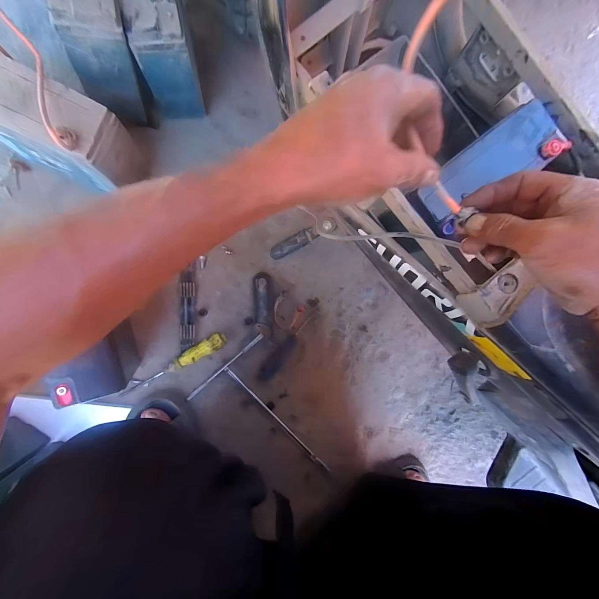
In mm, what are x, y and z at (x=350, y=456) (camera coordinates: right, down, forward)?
(103, 314, 547)

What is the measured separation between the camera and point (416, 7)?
367mm

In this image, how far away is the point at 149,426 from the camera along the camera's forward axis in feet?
0.64

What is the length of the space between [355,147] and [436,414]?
61.0cm

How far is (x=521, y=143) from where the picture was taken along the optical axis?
0.975ft

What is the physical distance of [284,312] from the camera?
0.54 m

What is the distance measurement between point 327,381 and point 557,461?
354 millimetres

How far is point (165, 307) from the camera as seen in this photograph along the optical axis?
50.6 cm

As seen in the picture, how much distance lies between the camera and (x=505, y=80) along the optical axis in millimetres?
342

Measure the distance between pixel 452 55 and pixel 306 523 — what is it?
0.77 metres

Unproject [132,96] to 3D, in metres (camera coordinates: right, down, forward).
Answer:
(-0.262, -0.318, 0.428)

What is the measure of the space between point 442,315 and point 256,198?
0.29 meters

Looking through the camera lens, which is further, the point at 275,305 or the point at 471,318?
the point at 275,305

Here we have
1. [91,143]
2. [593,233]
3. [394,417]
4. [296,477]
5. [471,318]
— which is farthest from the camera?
[394,417]

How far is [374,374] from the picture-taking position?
22.54 inches

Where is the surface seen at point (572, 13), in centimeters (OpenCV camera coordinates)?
(69.4, -72.7, 69.4)

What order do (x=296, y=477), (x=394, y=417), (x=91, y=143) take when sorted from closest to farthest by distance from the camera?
(x=91, y=143), (x=296, y=477), (x=394, y=417)

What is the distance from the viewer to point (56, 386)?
0.32 m

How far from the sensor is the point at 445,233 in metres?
0.30

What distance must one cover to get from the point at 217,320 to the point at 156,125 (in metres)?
0.37

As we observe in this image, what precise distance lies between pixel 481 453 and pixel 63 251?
0.79 metres

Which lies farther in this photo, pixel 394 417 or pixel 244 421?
pixel 394 417
